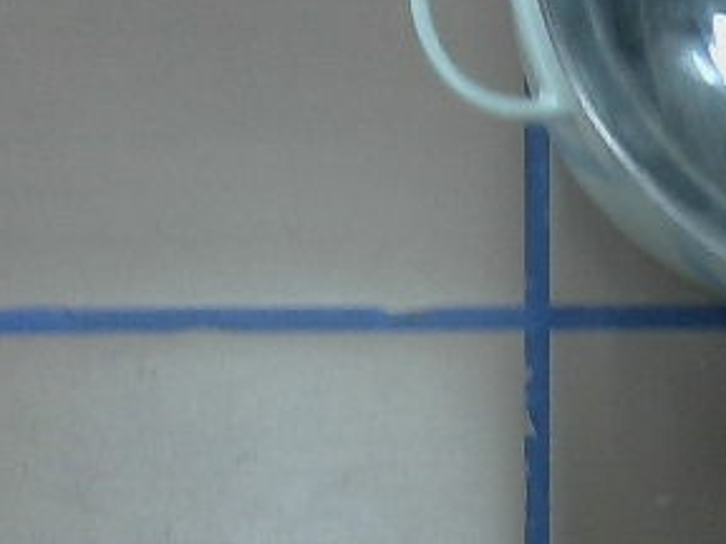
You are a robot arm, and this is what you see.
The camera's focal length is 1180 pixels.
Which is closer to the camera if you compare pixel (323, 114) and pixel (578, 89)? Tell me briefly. Pixel (578, 89) is closest.
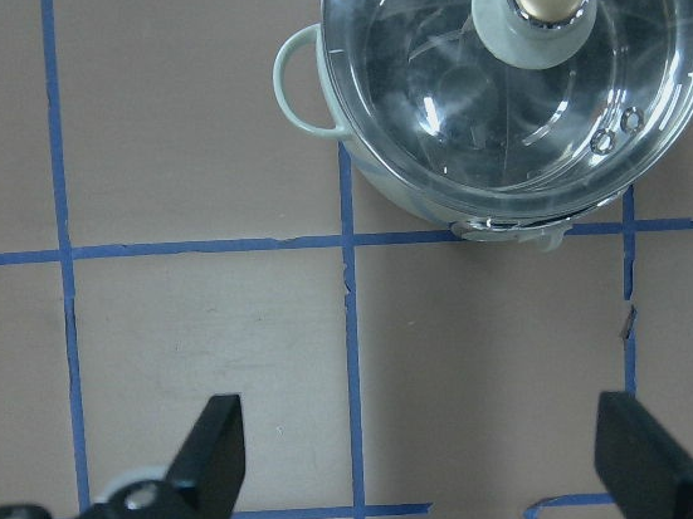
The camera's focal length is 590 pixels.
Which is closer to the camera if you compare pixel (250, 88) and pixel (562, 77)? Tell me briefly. Pixel (562, 77) is closest.
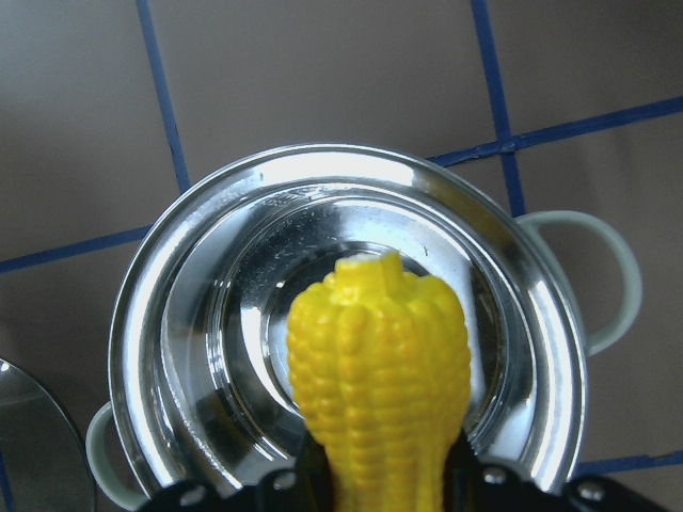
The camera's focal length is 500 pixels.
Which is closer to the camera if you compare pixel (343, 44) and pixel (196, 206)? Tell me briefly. Pixel (196, 206) is closest.
